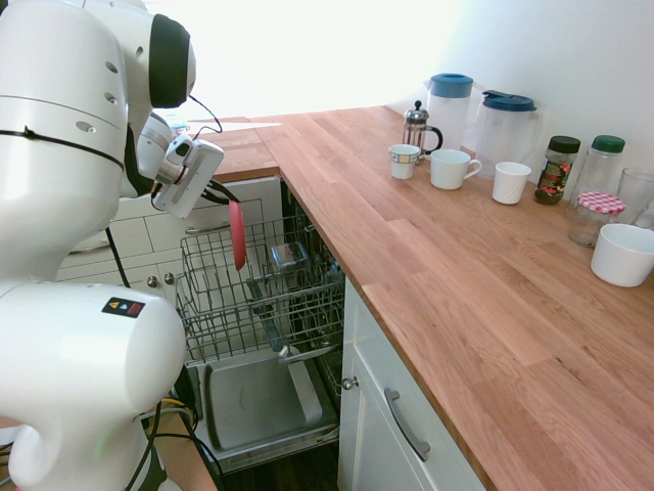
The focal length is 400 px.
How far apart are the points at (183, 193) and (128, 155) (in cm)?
28.0
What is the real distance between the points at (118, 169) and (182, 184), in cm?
24.2
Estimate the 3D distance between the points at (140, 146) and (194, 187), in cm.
20.7
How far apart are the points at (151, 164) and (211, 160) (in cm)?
18.4
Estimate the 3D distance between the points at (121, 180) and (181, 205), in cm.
23.1
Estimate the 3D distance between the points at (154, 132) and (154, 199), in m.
0.217
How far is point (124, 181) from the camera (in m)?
0.756
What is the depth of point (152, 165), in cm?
79.8
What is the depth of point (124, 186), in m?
0.768
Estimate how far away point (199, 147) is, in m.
0.929
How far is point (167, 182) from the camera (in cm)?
92.7
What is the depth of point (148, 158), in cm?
78.8
